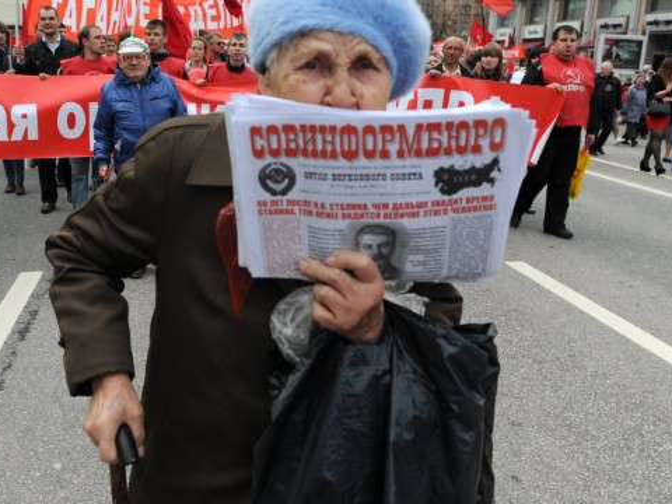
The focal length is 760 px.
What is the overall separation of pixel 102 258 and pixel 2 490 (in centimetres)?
190

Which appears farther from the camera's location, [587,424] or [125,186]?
[587,424]

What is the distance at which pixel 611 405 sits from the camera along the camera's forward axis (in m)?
3.71

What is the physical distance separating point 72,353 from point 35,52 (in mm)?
8552

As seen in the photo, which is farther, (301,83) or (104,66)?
(104,66)

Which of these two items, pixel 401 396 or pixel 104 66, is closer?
pixel 401 396

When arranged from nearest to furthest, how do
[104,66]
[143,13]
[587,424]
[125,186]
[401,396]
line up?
[401,396]
[125,186]
[587,424]
[104,66]
[143,13]

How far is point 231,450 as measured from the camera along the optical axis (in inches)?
55.8

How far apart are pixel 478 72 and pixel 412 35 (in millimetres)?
8473

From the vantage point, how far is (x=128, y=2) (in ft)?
36.1

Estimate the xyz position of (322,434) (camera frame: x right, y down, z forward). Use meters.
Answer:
(-0.02, 0.28, 1.18)

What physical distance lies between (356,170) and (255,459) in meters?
0.50

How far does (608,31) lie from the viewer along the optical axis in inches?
1627

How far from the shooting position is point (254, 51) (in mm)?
1371

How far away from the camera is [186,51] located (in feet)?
32.9

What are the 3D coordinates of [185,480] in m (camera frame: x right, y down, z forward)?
(-0.29, 0.44, 1.45)

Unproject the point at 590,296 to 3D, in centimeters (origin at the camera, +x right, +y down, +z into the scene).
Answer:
(187, 33, 558)

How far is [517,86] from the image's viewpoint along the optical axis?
24.6 ft

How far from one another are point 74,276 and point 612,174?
39.4ft

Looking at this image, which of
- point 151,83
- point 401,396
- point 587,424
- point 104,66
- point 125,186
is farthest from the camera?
point 104,66

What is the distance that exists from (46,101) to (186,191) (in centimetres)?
655

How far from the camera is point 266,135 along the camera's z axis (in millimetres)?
1129

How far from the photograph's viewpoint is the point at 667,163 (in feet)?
46.0
